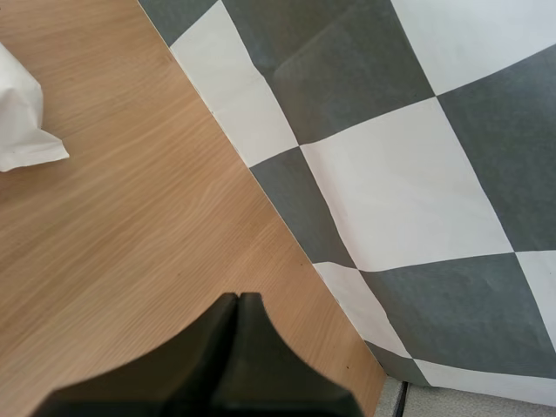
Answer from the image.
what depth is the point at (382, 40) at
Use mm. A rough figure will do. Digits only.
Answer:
224
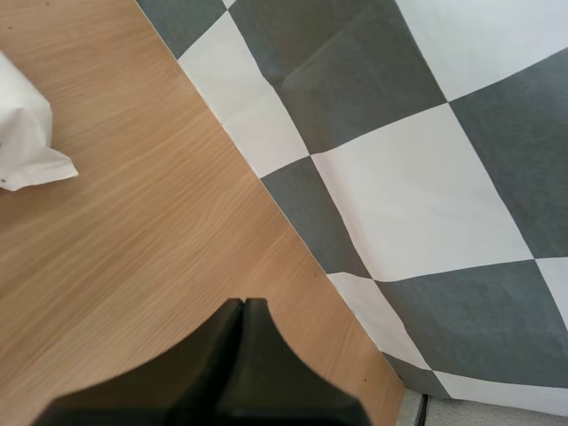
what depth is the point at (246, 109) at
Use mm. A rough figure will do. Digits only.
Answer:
361
